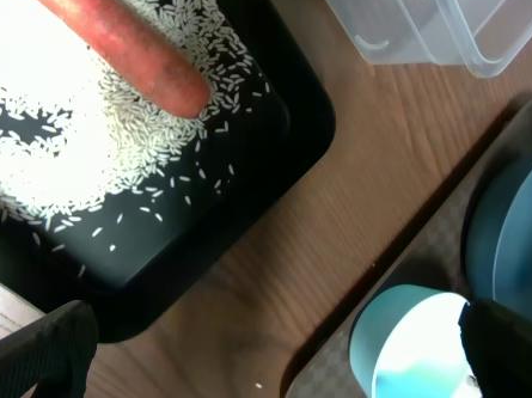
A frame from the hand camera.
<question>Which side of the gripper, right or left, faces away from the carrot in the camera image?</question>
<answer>Right.</answer>
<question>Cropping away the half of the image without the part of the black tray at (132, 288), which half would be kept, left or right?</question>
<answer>Left.</answer>
